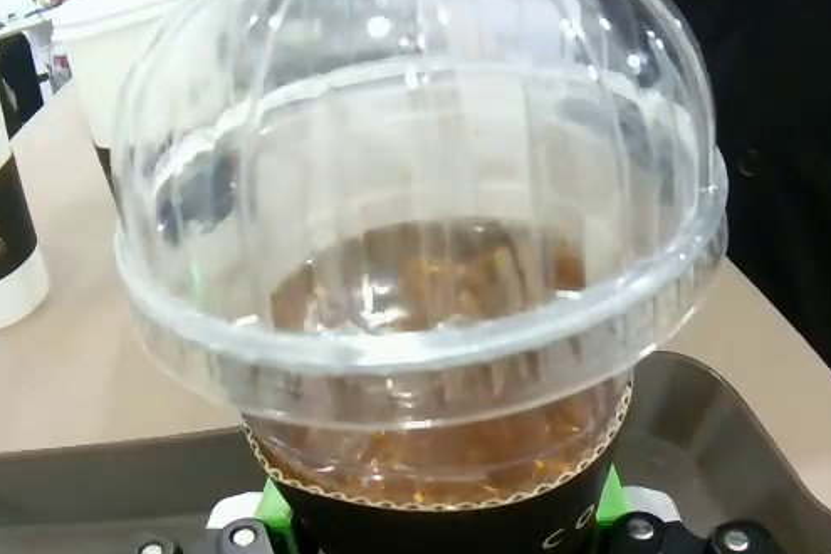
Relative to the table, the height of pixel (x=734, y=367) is 0.0 inches.
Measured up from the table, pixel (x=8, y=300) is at 0.6 inches.
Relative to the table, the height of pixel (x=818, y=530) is 1.0 inches.
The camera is 7.6 inches above the table.
